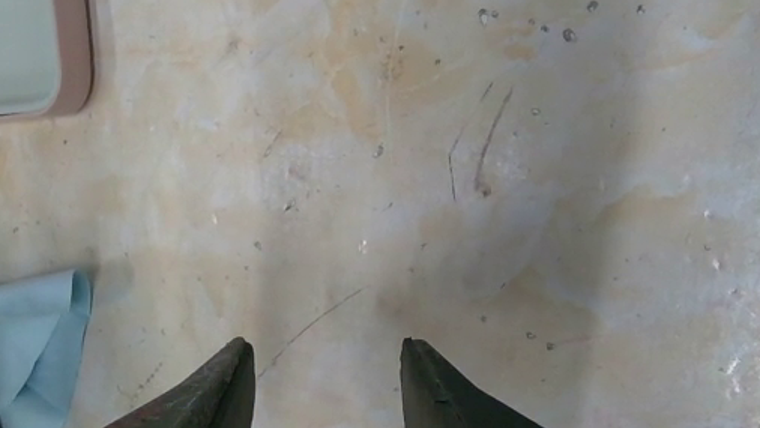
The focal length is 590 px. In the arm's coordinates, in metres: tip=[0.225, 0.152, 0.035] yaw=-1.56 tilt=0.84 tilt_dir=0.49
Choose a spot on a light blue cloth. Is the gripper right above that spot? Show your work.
Light blue cloth: at (3, 346)
Going straight down, the gripper lands at: (373, 325)
Error right in the picture ≈ -0.164 m
Error up in the picture ≈ -0.027 m
Picture right, in the arm's axes = (cos(yaw), sin(yaw)) = (cos(-1.56), sin(-1.56)) = (0.011, -1.000)
Picture up, in the arm's axes = (-sin(yaw), cos(yaw)) = (1.000, 0.011)
Move = error right * picture right + error up * picture up = -0.164 * (0.011, -1.000) + (-0.027) * (1.000, 0.011) = (-0.029, 0.164) m
Target = tip + move = (0.225, 0.152) + (-0.029, 0.164) = (0.196, 0.316) m
Length of the move = sqrt((-0.029)^2 + 0.164^2) = 0.167 m
Lined up (within 0.02 m)? 0.167 >= 0.02, so no
